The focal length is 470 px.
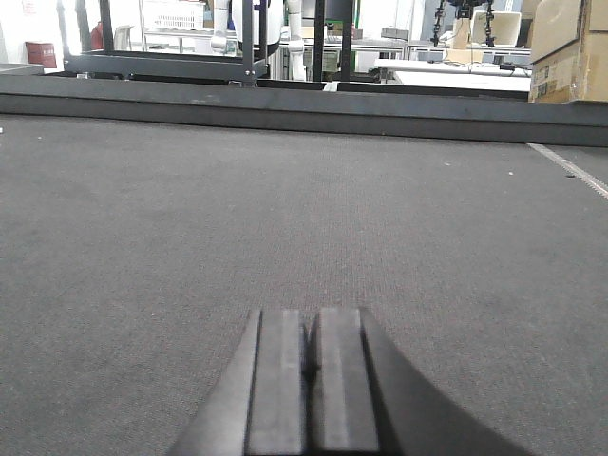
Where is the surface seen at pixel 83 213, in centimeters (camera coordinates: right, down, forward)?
(-25.0, 0.3, 52.9)

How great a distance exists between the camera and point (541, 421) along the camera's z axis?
27.8 cm

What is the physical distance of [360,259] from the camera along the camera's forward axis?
453 millimetres

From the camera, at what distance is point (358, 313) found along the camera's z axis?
0.359ft

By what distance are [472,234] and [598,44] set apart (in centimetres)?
52.4

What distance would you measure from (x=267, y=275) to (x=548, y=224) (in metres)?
0.343

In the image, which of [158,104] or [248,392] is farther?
[158,104]

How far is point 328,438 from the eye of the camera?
0.074 meters

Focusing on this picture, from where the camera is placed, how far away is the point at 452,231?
52.2cm

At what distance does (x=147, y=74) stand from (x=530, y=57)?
1.135 metres

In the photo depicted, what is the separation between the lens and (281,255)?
1.496 ft

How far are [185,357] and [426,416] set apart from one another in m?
0.271

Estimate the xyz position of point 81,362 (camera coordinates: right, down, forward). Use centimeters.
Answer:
(-14.7, 10.0, 31.0)

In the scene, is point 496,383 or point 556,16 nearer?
point 496,383

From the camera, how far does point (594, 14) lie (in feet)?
2.598

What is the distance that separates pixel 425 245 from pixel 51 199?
0.436 meters

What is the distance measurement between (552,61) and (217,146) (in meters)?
0.672

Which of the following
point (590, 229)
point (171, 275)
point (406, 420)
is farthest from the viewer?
point (590, 229)

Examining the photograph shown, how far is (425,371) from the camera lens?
326 mm

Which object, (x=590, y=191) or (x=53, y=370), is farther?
(x=590, y=191)

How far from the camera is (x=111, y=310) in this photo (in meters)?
0.364

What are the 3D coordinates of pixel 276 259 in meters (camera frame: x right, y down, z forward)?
(-0.027, 0.047, 0.448)

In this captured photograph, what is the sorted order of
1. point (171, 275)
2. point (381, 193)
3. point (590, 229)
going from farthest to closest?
point (381, 193) → point (590, 229) → point (171, 275)
